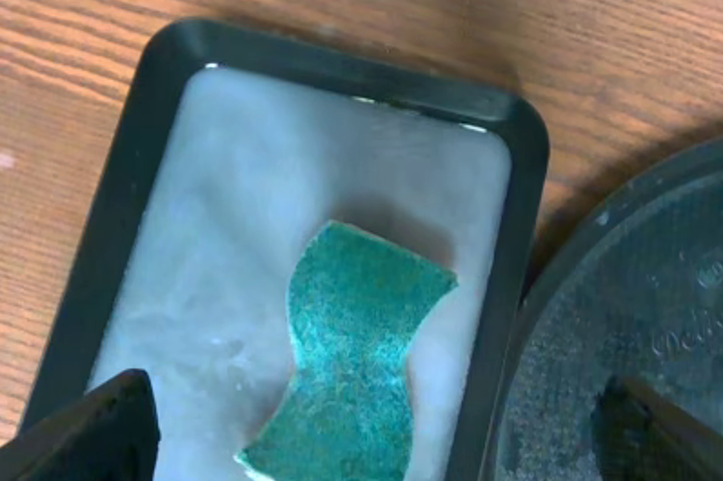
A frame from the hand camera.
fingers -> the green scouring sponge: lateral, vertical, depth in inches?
left: 0.8, then down: 5.2, then forward: 4.1
